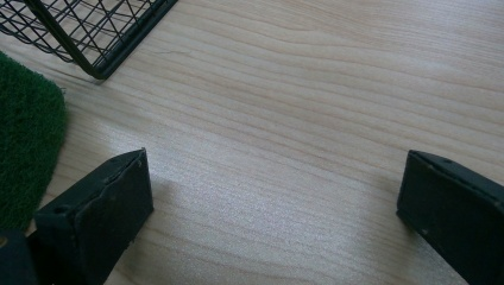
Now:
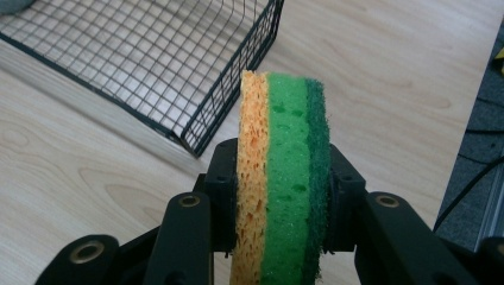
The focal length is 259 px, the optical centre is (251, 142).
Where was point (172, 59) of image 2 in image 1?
out of view
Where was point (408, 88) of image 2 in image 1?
out of view
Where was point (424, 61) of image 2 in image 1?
out of view
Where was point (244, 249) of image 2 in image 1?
moved
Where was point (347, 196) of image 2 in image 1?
on the gripper
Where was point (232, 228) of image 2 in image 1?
moved
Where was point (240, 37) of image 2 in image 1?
out of view
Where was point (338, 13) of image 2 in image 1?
out of view
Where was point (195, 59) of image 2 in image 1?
out of view
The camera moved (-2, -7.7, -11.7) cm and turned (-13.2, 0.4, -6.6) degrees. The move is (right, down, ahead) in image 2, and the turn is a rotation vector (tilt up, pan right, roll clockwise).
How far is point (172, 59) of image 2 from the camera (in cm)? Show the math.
Match in image 1: out of view, so can't triangulate
Depth ≈ 24.9 cm
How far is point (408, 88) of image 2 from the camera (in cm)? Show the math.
Match in image 1: out of view, so can't triangulate
Depth ≈ 25.3 cm
